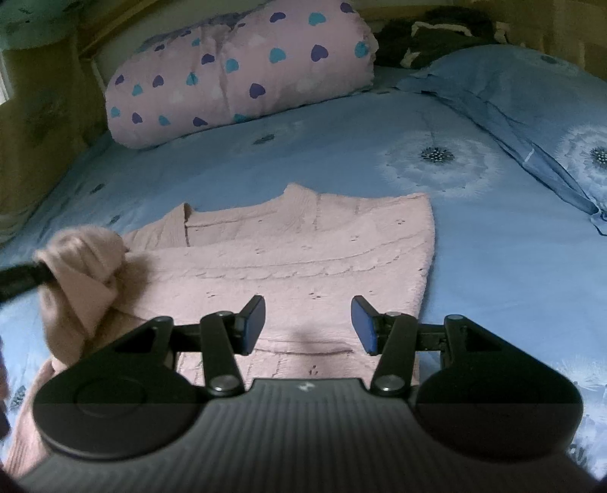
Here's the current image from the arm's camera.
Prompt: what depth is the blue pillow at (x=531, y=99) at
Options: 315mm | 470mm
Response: 315mm

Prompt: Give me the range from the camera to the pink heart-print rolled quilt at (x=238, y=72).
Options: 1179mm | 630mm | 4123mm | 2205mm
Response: 630mm

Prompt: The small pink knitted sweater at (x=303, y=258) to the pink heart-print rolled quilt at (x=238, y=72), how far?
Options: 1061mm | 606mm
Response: 606mm

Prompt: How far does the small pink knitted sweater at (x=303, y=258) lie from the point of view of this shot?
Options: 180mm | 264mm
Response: 264mm

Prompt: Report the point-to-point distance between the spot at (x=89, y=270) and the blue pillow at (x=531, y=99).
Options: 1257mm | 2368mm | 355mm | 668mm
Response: 668mm

